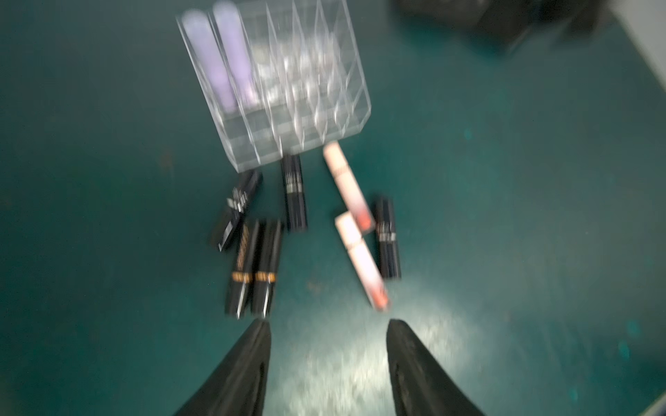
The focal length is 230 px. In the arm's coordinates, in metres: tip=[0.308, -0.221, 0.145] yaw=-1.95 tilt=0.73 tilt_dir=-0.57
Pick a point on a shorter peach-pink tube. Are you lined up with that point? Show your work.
Shorter peach-pink tube: pixel (345, 224)
Where the gripper would land if it went straight down: (306, 292)
Gap right in the picture ≈ 0.035 m
Gap up in the picture ≈ 0.060 m
Picture right, in the arm's axes = (cos(yaw), sin(yaw)) = (cos(-1.95), sin(-1.95)) = (-0.370, -0.929)
Picture up, in the arm's axes = (-sin(yaw), cos(yaw)) = (0.929, -0.370)
Move = gap right × picture right + gap up × picture up = 0.035 × (-0.370, -0.929) + 0.060 × (0.929, -0.370) = (0.043, -0.055) m
New position = tip + move = (0.308, -0.221) + (0.043, -0.055) = (0.351, -0.276) m
Distance to move = √(0.043² + (-0.055)²) = 0.070 m
Lined up (within 0.02 m)? 0.070 ≥ 0.02, so no
